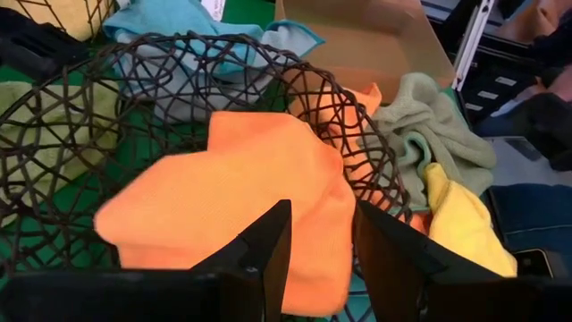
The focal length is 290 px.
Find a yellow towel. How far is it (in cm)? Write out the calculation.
Pixel: (461, 232)
Edges: (428, 195), (516, 270)
Size in the image = sqrt((516 - 428)^2 + (270 - 195)^2) = 116 px
Actual size: about 12.6 cm
Depth = focal length * actual size / size in the image = 290 * 12.6 / 116 = 31.5 cm
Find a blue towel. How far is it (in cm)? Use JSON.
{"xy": [165, 17], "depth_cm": 35.3}
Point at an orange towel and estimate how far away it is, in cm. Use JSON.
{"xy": [203, 192], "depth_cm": 18.2}
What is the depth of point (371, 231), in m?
0.085
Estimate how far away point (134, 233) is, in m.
0.175
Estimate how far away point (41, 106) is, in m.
0.213
